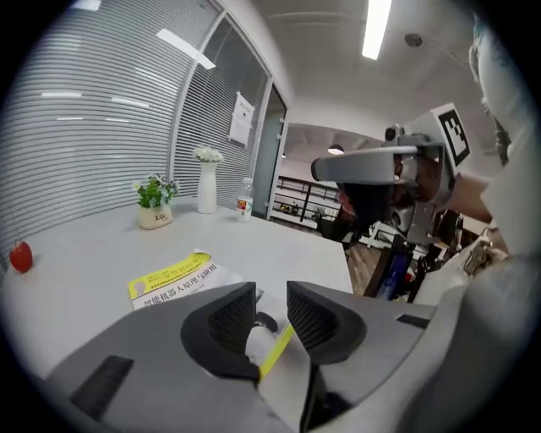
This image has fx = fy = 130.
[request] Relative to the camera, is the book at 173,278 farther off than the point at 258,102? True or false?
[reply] False
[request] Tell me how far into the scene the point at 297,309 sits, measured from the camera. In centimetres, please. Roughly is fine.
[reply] 9 centimetres
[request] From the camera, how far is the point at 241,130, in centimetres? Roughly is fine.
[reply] 120 centimetres
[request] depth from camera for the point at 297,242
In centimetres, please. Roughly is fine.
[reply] 47 centimetres
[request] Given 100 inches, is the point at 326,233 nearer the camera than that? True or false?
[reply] True
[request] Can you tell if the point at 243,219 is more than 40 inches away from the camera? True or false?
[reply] False
